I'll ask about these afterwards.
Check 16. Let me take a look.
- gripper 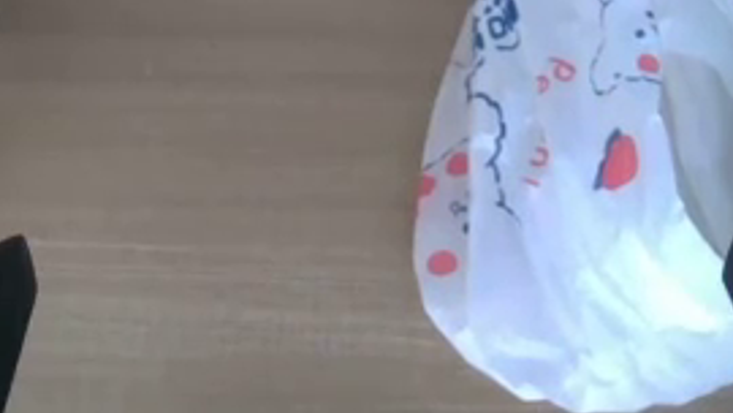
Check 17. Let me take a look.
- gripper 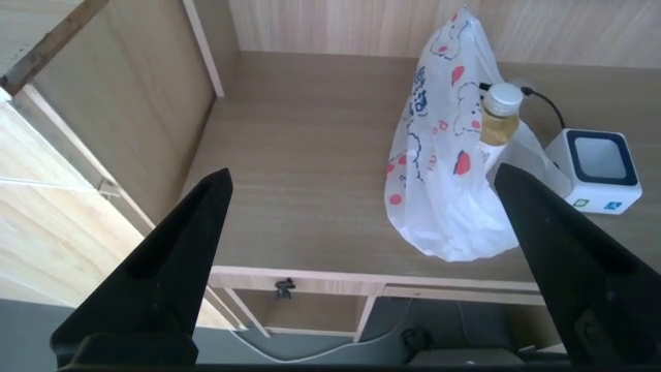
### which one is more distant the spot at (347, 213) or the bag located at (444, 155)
The spot at (347, 213).

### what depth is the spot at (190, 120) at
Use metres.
0.571m.

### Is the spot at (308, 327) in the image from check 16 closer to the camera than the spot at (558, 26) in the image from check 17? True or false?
True.

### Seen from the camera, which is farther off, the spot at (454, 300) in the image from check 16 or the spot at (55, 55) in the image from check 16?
The spot at (55, 55) in the image from check 16.

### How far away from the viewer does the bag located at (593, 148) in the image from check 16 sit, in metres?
0.445m.

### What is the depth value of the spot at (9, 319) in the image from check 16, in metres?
0.113m.

